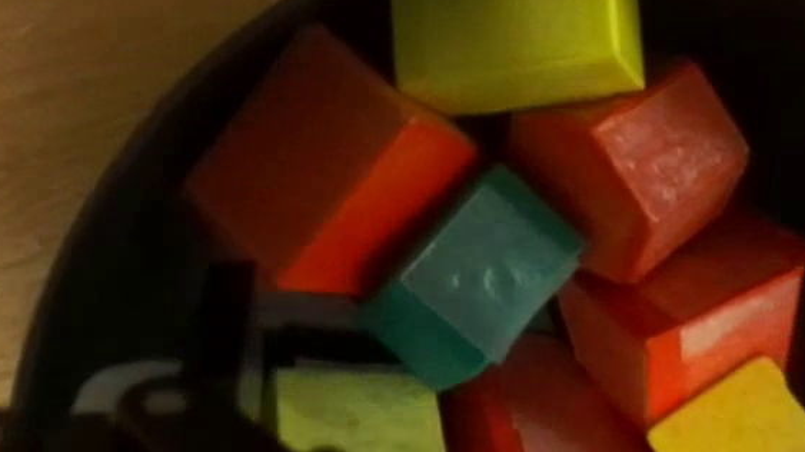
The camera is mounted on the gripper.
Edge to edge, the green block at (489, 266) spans 2.5cm.
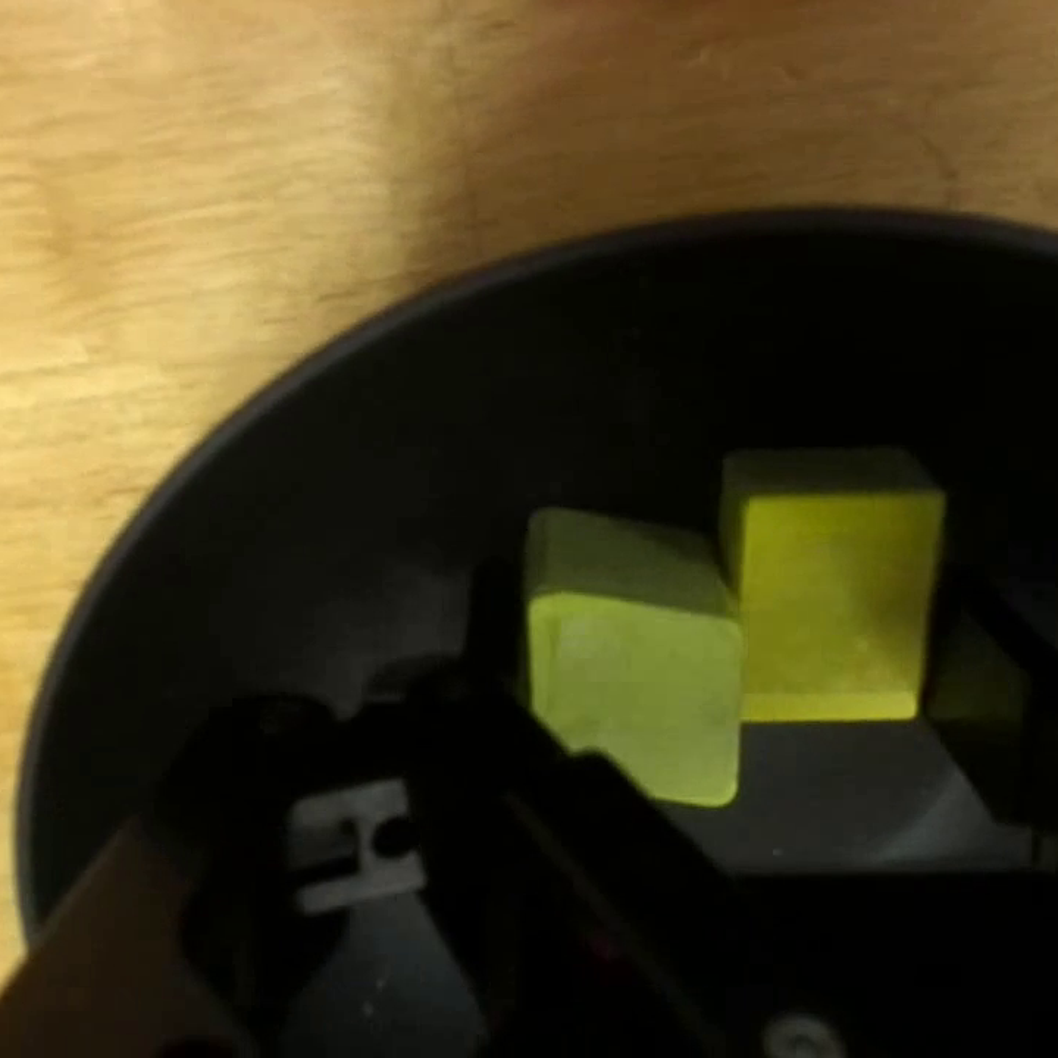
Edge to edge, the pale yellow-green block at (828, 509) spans 2.8cm.
